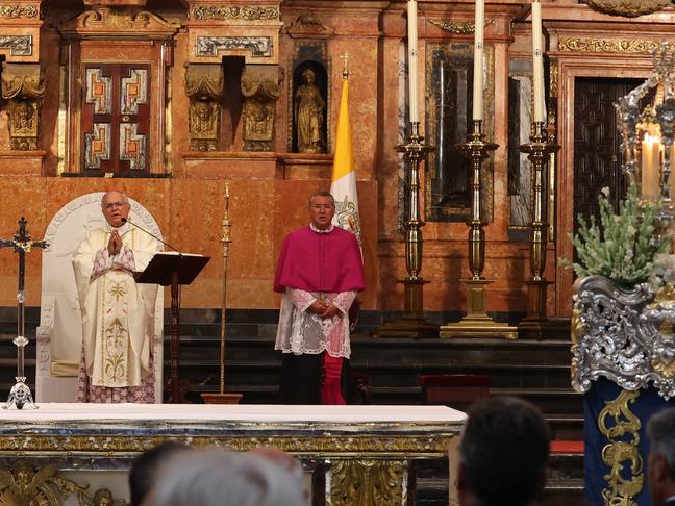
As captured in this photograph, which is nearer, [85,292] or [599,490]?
[599,490]

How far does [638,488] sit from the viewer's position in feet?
24.8

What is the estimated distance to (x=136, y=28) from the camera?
15.8 meters

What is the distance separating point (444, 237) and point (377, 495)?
7.73 meters

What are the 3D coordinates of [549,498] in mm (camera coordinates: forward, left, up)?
(3263, -374, -432)

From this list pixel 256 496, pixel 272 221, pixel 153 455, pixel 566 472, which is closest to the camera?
pixel 256 496

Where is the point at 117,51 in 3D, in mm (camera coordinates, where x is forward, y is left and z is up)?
(16001, 1886, 1726)

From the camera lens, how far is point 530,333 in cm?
1472

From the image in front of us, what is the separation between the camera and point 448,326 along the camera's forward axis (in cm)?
1473

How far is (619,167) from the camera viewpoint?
16.7m

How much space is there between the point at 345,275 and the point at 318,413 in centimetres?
417

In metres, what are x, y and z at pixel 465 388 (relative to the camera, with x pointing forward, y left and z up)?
(12.26, -0.84, -0.90)

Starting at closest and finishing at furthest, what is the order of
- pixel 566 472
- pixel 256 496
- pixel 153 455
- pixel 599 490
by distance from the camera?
pixel 256 496
pixel 153 455
pixel 599 490
pixel 566 472

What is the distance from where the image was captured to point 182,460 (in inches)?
98.7

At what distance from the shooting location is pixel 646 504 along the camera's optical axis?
297 inches

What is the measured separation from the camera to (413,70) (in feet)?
47.7

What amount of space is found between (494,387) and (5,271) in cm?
430

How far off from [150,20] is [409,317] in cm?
340

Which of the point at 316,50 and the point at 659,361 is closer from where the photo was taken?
the point at 659,361

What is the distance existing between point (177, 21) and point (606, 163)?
4063 mm

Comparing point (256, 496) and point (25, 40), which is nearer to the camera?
point (256, 496)

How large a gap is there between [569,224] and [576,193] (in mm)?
315

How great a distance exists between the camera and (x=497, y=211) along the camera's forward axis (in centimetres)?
1609
